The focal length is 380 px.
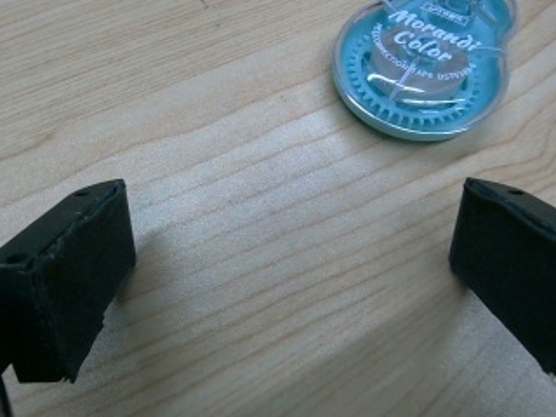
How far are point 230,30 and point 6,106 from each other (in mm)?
76

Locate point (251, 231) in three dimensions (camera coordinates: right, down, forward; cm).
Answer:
(-0.7, 0.6, 9.9)

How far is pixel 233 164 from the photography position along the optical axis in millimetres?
107

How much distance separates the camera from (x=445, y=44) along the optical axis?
0.11 m

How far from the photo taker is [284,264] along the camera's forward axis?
0.10 metres

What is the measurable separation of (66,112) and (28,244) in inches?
2.69

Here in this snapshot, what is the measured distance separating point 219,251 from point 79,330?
0.04 meters

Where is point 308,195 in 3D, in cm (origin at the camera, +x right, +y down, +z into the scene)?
(0.8, -0.4, 10.4)

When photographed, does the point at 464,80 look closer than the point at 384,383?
No

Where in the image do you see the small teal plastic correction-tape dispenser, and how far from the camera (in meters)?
[424, 65], 0.106 meters

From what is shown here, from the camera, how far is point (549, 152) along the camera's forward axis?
0.11 meters

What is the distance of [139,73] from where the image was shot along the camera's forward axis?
12.0 cm

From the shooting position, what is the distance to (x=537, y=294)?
6.8cm

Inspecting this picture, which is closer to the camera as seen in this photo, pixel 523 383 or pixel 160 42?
pixel 523 383

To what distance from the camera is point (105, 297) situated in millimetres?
74

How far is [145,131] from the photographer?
11.1 cm

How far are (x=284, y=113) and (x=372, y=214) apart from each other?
0.04m
